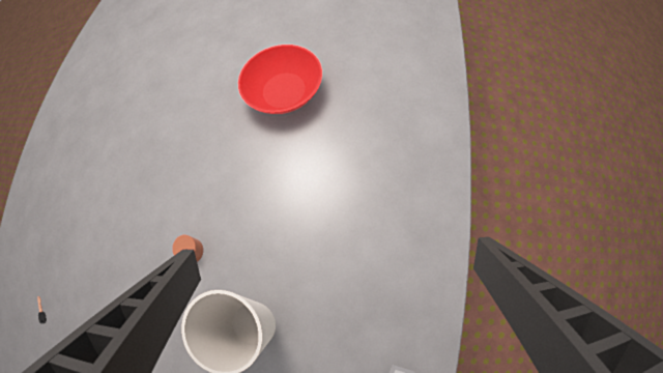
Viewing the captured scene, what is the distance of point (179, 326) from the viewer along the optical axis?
1.213 feet

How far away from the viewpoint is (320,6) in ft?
1.719

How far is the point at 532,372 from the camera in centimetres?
86.8

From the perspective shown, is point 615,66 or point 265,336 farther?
point 615,66

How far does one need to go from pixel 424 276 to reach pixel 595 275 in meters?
1.084

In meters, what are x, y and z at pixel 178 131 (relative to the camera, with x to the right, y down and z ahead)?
(-0.231, -0.084, 0.460)

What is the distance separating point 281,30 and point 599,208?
131.6 centimetres

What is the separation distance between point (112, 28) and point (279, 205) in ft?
1.913

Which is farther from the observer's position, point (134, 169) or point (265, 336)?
point (134, 169)

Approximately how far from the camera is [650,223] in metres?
0.981

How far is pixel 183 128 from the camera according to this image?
46.1cm

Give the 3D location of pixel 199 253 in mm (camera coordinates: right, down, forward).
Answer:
(-166, 84, 388)

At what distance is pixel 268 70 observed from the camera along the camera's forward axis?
469 mm

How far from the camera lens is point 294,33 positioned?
1.658 ft

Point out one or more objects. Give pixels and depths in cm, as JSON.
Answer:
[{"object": "cylinder", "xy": [188, 244], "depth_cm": 37.8}, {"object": "key", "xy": [41, 313], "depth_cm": 37.4}, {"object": "cup", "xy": [226, 331], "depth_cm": 34.5}, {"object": "bowl", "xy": [280, 79], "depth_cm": 47.1}]

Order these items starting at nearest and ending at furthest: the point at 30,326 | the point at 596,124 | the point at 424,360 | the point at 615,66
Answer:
the point at 424,360 → the point at 30,326 → the point at 596,124 → the point at 615,66

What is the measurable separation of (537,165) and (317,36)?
1023 mm

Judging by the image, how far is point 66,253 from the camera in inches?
16.10
